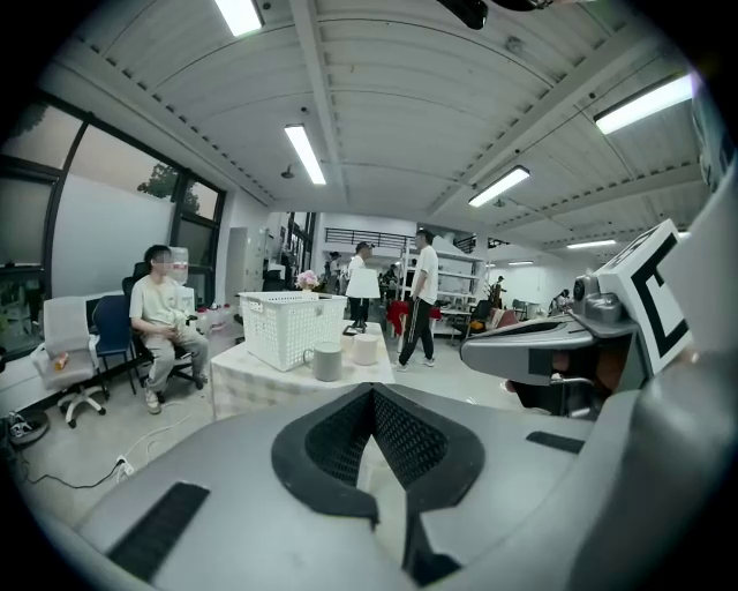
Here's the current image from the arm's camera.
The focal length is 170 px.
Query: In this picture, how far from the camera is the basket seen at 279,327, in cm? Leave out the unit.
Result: 44.1
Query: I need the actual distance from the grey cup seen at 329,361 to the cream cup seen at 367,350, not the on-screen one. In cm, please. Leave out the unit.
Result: 15.7
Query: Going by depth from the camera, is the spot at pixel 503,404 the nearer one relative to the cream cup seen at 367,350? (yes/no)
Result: No
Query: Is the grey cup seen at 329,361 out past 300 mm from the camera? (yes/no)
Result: Yes
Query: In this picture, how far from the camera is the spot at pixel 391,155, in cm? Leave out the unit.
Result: 205.4
